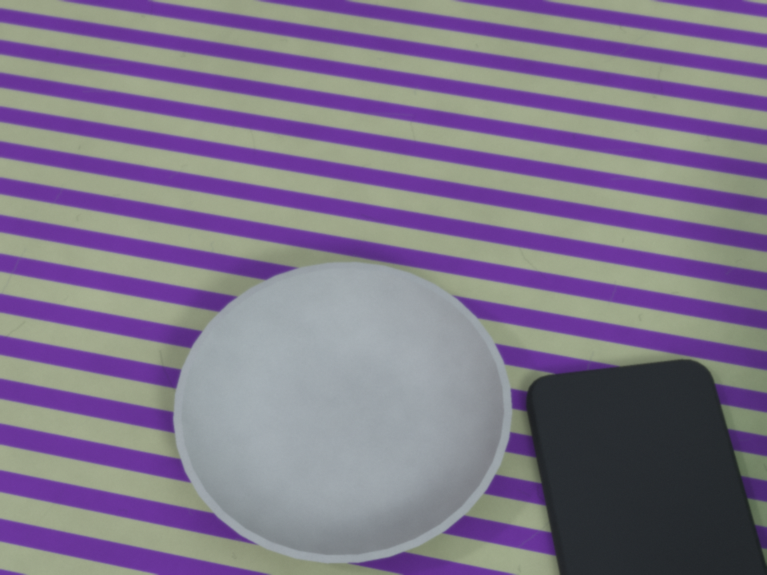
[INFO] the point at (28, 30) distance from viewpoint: 67.0 cm
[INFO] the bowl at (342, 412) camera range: 55.5 cm
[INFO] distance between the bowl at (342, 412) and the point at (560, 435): 8.5 cm
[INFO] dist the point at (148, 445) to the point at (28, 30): 22.9 cm
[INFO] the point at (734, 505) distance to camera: 52.7 cm
